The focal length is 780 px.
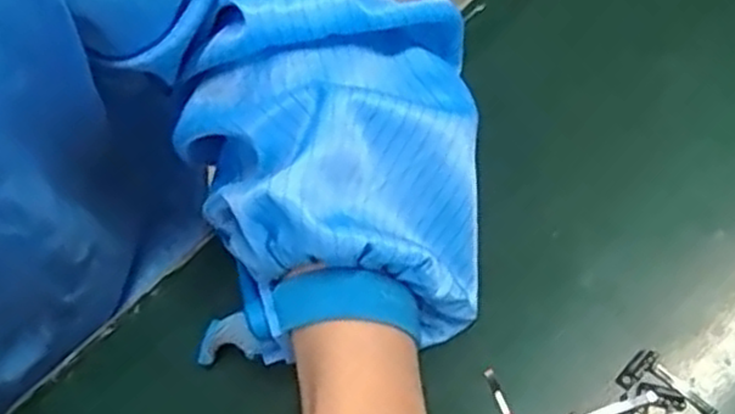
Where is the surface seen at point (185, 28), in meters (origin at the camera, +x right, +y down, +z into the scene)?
(-0.065, -0.065, 0.305)

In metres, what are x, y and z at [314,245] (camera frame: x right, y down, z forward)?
(-0.016, 0.013, 0.255)

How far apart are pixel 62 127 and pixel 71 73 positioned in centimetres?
2.5

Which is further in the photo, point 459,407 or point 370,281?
point 459,407

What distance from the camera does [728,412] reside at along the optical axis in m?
0.273

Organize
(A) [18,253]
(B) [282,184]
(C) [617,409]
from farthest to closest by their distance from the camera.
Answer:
(A) [18,253]
(C) [617,409]
(B) [282,184]

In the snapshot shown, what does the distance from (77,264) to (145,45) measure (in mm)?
105

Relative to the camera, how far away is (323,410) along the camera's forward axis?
0.815 feet

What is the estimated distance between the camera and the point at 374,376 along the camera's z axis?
0.841 feet

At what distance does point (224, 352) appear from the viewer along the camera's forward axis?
0.321 m

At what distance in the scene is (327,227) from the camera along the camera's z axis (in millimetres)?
253

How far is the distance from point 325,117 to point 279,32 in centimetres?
4.9

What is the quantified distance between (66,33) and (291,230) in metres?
0.098

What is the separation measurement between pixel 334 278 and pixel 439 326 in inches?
2.28

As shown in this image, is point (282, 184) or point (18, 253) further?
point (18, 253)

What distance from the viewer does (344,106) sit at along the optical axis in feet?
0.883

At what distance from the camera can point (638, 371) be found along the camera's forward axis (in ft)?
0.941

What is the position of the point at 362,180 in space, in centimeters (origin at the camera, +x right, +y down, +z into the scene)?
(-0.1, -0.9, 27.6)

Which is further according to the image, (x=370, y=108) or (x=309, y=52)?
(x=309, y=52)

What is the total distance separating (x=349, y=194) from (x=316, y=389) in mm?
66

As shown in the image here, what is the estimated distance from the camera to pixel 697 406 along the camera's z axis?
0.912 feet

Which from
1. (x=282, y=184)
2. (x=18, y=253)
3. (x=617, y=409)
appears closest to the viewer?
(x=282, y=184)

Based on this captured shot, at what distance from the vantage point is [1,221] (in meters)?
0.290
